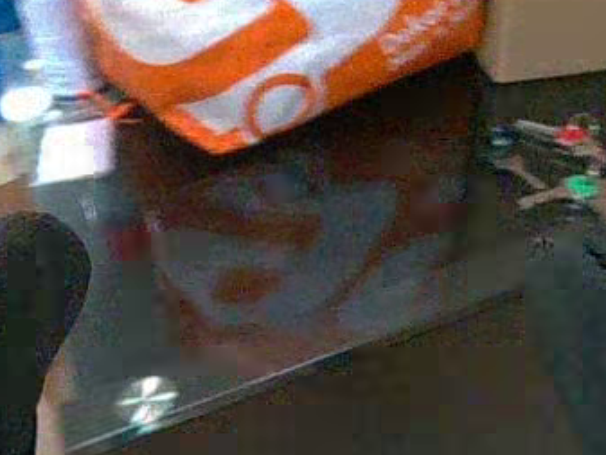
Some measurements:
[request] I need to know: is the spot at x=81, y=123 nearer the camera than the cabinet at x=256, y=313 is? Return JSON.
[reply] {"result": false}
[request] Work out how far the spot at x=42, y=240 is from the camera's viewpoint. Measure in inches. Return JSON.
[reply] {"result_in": 3.4}
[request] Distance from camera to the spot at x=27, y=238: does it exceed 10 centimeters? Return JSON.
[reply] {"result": false}
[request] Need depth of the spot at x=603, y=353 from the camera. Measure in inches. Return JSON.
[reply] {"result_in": 3.3}
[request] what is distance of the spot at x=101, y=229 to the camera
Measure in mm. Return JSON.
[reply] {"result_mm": 484}
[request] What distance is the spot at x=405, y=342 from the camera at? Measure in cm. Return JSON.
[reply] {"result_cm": 40.6}
